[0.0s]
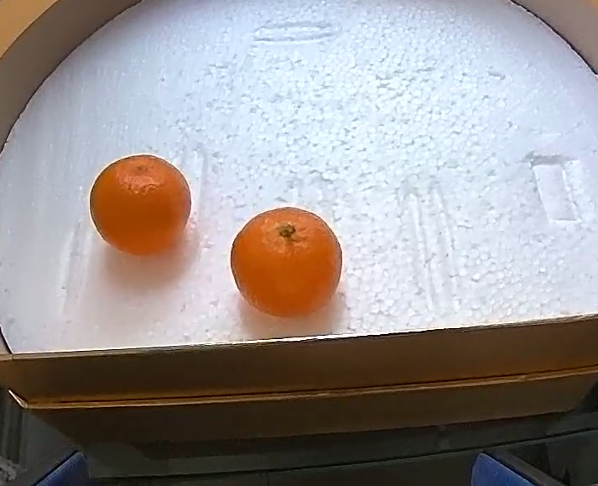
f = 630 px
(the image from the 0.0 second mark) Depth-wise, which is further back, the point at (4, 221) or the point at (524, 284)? The point at (4, 221).
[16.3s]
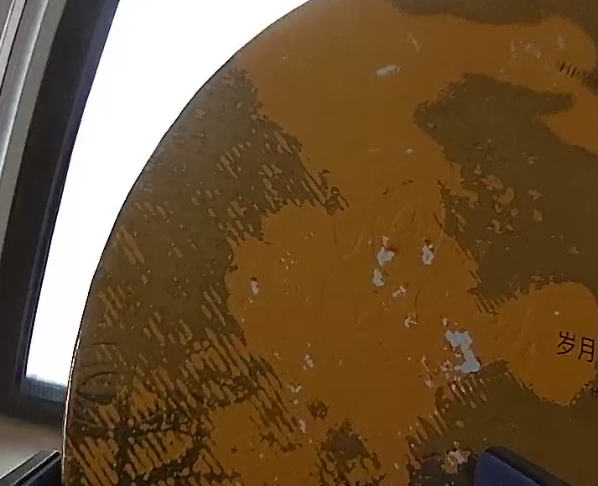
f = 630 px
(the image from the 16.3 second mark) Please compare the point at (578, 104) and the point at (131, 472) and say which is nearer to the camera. The point at (131, 472).
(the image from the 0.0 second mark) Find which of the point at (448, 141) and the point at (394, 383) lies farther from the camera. The point at (448, 141).
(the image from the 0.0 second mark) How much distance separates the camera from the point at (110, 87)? 13.7 inches.
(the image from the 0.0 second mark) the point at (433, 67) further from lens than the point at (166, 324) Yes.
